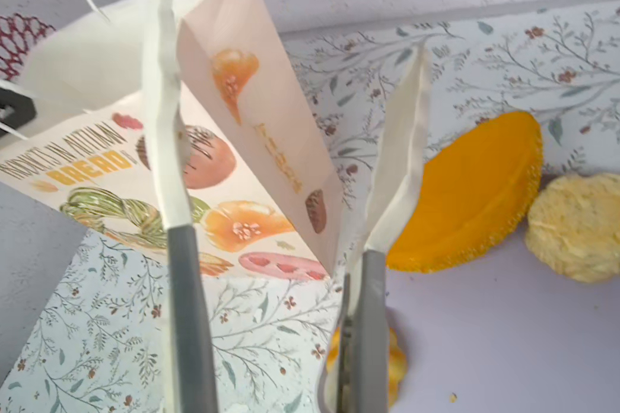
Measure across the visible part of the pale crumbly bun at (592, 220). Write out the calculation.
Physical size: about 7.8 cm
Opposite edges: (592, 176), (592, 282)
Size in pixels = 282 - 176 = 106 px
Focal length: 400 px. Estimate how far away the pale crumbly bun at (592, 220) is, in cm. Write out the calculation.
Depth = focal length * physical size / size in pixels = 400 * 7.8 / 106 = 29.4 cm
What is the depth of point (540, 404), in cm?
30.7
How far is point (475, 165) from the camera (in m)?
0.351
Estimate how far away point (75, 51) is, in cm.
33.8
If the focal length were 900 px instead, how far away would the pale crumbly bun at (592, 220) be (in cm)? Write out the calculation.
Depth = focal length * physical size / size in pixels = 900 * 7.8 / 106 = 66.2 cm
